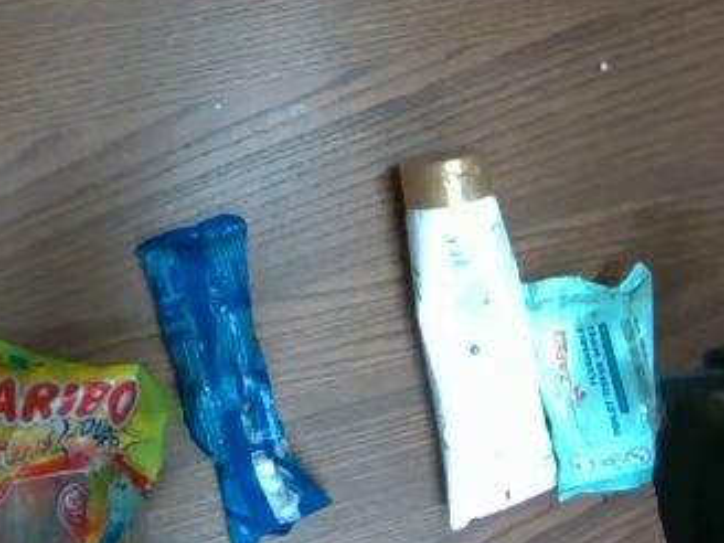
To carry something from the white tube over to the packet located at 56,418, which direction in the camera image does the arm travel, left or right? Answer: left
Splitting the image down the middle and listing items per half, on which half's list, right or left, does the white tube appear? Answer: right
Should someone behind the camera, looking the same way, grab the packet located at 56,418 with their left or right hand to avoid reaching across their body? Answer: left
